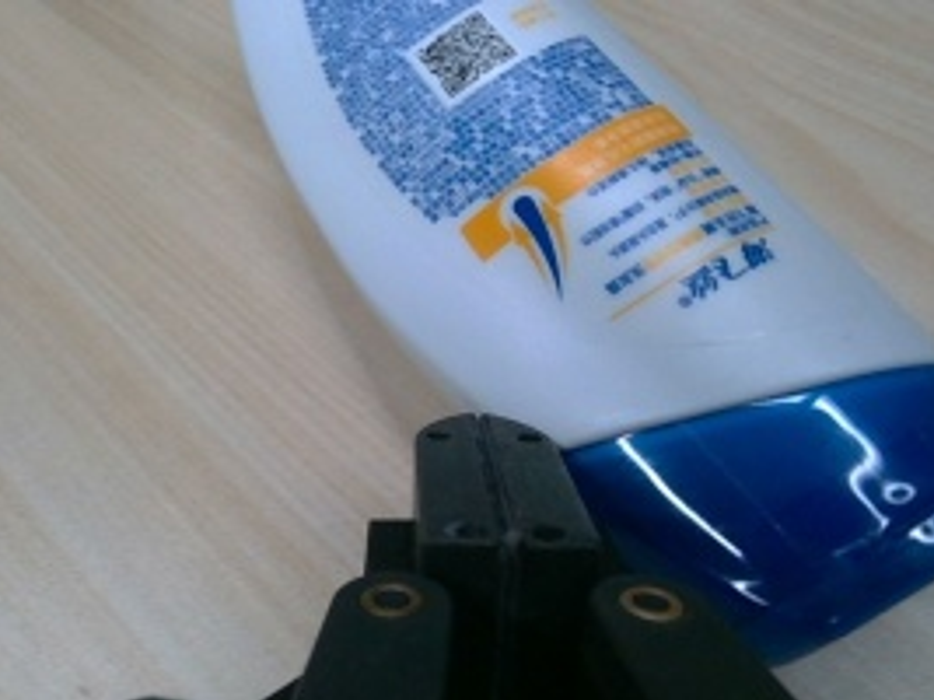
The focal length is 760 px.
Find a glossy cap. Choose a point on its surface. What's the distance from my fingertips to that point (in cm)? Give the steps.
Where the fingertips would meet: pixel (461, 464), depth: about 11.2 cm
Glossy cap: pixel (809, 502), depth: about 9.7 cm
Ahead = object depth - fingertip depth = 9.7 - 11.2 = -1.5 cm
Right of the fingertips: about 4.4 cm
Down from the fingertips: about 0.4 cm
Distance = sqrt(ahead^2 + right^2 + down^2) = sqrt((-1.5)^2 + 4.4^2 + 0.4^2) = 4.7 cm
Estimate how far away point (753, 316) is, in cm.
10.2
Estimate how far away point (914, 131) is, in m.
0.143
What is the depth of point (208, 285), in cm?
15.2
